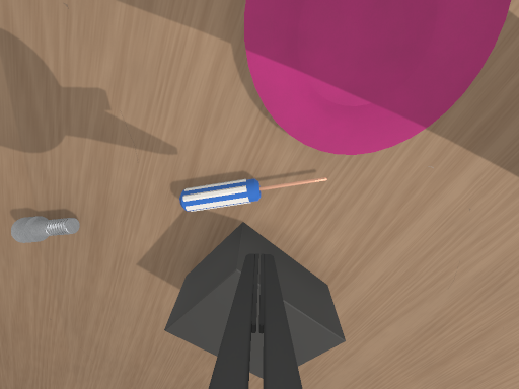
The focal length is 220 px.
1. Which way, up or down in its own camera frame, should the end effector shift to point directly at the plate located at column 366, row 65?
up
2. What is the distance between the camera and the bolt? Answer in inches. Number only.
8.1
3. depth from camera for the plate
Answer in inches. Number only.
6.1
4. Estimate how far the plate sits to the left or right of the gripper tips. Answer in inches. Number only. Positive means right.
2.9
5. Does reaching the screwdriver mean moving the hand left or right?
left
